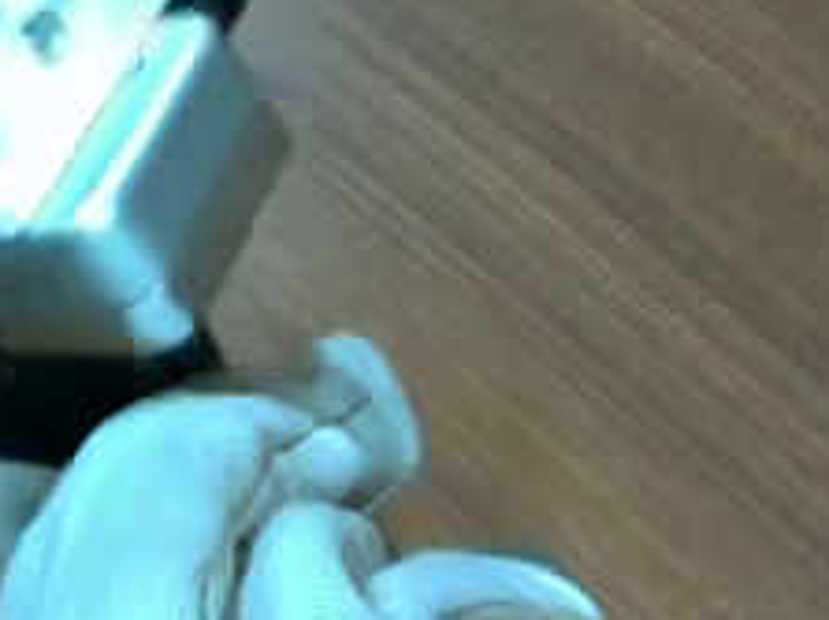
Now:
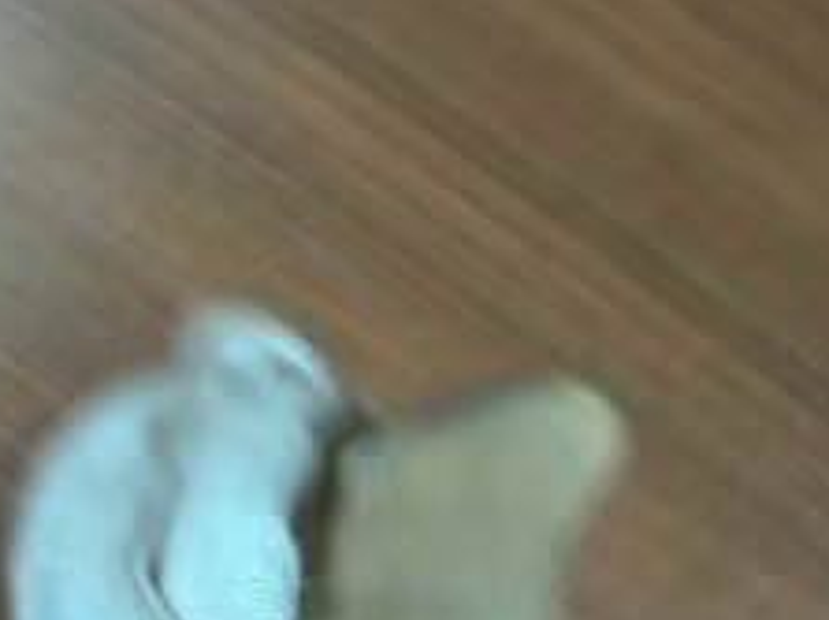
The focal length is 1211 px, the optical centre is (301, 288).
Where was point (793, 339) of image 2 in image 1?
out of view
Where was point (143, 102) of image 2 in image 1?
[356, 189]
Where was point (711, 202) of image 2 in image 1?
out of view
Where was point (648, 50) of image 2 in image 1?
out of view
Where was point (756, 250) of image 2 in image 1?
out of view
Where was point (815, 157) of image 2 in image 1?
out of view
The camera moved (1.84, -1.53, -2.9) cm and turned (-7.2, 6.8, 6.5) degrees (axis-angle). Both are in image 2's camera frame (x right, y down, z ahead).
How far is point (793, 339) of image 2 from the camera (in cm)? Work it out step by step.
In image 1: out of view, so can't triangulate
Depth ≈ 39.4 cm
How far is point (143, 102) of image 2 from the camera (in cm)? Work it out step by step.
In image 1: (356, 189)
Lens distortion: small
Without the rotation = (356, 189) rotated by (7.2, -6.8, -6.5) degrees = (191, 36)
Shift in y = 36 - 102 = -66 px
Pixels from centre = 36 - 288 = -252 px
Depth = (focal length · move down - pixels from centre · move ahead) / shift = (1211 · (-1.53) - (-252) · (-2.9)) / (-66) = (-1852.83 - 730.8) / (-66) = -2583.63 / (-66) = 39.1 cm
